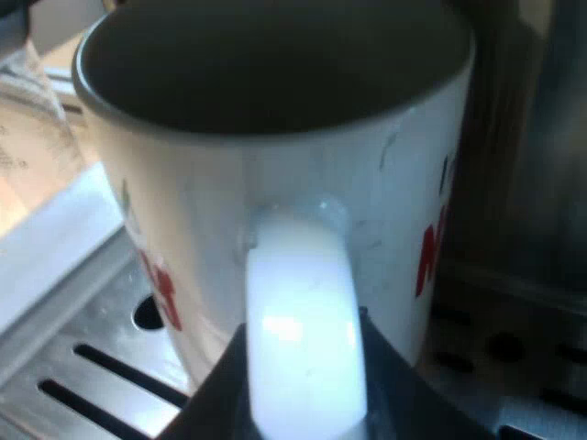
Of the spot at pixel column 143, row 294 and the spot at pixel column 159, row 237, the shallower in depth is the spot at pixel column 159, row 237.
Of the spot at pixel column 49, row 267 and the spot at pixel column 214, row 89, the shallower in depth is the spot at pixel column 214, row 89.
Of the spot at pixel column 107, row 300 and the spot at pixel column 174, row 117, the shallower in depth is the spot at pixel column 174, row 117.
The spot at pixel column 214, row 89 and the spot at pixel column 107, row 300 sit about 0.091 m from each other.
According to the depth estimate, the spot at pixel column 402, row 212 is 0.111 m from the camera.
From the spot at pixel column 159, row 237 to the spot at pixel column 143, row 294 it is 0.098 m.
